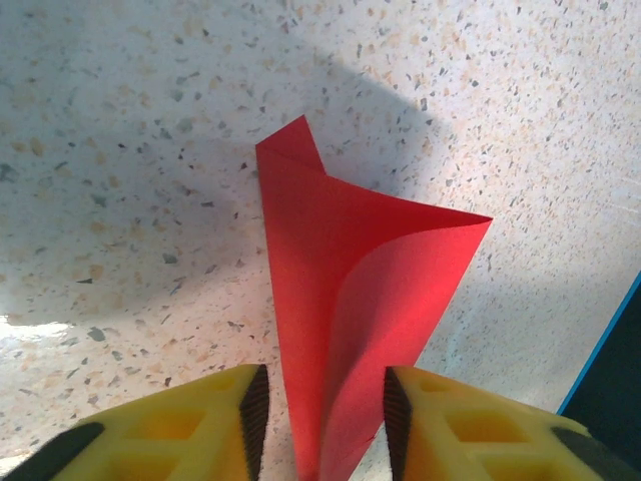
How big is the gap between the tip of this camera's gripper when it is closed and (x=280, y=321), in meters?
0.036

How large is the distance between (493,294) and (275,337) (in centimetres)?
15.7

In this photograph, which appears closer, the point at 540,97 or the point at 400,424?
the point at 400,424

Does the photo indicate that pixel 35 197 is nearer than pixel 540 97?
Yes

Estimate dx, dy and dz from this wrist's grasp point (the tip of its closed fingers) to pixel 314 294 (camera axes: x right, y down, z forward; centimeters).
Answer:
(-0.3, -2.0, 0.6)

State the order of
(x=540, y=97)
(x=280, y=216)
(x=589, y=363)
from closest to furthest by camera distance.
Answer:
(x=280, y=216) → (x=540, y=97) → (x=589, y=363)

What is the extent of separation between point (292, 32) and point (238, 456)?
9.5 centimetres

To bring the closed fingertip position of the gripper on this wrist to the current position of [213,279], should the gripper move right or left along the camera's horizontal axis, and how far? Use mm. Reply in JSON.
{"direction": "left", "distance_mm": 33}

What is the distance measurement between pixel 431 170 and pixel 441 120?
0.019 metres

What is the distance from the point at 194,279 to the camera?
0.111 metres

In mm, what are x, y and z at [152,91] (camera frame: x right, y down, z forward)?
(-37, -33, 85)

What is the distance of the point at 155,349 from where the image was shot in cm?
11.3

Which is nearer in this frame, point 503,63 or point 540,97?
point 503,63

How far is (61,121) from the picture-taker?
78 mm

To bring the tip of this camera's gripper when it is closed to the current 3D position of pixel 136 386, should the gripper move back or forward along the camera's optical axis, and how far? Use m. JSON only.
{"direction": "forward", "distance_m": 0.021}

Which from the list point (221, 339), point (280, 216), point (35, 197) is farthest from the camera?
point (221, 339)

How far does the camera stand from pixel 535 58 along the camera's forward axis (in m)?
0.165

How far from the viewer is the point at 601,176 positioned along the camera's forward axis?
10.47 inches

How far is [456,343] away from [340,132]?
0.550ft

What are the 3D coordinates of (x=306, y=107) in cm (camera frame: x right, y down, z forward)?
(-0.4, -3.7, 11.0)

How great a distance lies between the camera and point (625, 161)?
0.282 metres

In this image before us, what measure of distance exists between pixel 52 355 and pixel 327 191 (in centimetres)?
7.9

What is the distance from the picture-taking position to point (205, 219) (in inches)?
4.15

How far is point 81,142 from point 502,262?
21.6 centimetres

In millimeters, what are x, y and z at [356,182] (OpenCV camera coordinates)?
(12, -19, 133)

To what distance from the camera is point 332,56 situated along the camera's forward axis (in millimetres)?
108

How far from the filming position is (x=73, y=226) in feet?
0.286
